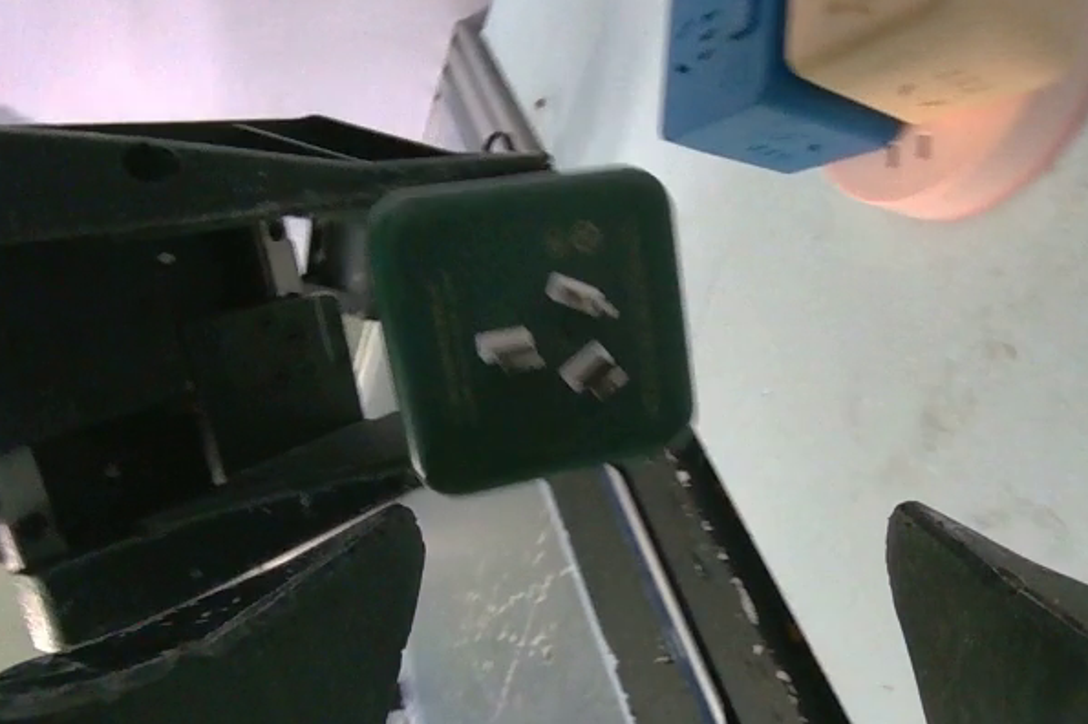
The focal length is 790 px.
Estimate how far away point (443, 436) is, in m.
0.14
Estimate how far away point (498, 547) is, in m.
0.60
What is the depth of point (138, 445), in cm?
18.8
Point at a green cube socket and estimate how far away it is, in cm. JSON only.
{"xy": [527, 278], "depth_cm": 14.0}
